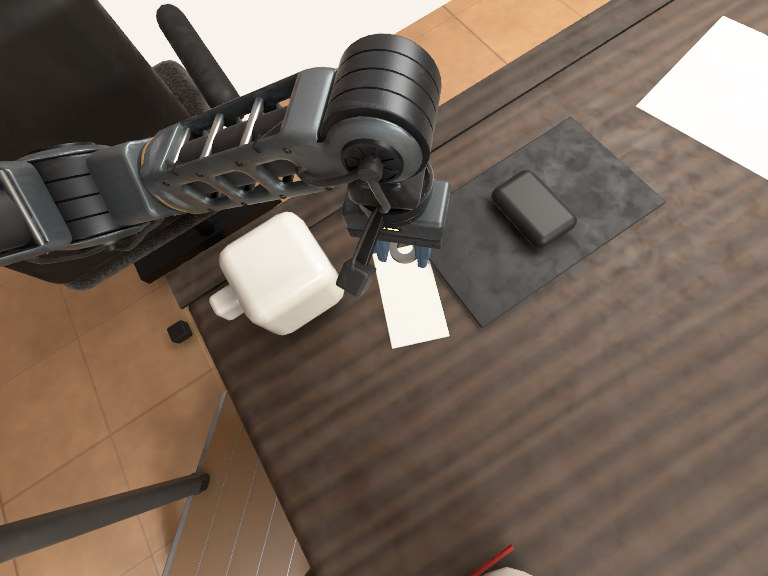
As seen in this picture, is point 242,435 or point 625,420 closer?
point 625,420

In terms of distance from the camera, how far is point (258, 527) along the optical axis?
44.45 inches

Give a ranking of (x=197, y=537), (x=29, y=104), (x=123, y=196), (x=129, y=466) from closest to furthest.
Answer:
1. (x=123, y=196)
2. (x=29, y=104)
3. (x=197, y=537)
4. (x=129, y=466)

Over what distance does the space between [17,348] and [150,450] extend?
30.99 inches

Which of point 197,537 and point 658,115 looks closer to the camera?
point 658,115

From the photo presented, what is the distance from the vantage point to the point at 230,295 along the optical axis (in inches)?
23.50

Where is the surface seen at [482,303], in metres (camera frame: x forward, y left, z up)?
(0.633, -0.167, -0.026)

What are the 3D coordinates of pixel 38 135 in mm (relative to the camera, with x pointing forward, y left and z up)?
(647, 600, 265)

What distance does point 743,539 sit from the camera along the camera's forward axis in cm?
50.2

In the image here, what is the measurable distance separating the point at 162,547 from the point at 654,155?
178.6cm

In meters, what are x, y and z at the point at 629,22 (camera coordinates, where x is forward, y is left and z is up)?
(0.785, -0.517, 0.559)

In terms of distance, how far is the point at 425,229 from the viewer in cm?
33.7

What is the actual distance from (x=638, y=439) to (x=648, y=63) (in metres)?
0.729

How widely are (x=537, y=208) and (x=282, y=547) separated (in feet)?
3.821

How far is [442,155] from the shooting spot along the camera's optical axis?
0.743 m

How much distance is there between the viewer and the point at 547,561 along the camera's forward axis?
0.518 meters

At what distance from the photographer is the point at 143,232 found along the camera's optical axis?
0.401 m

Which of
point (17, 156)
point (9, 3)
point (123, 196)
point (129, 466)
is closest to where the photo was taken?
point (123, 196)

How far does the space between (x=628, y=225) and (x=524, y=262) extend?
0.629 feet

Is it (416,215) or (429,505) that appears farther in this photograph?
(429,505)

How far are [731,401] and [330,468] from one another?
0.612m

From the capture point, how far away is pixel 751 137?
679 mm

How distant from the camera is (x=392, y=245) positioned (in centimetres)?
46.7
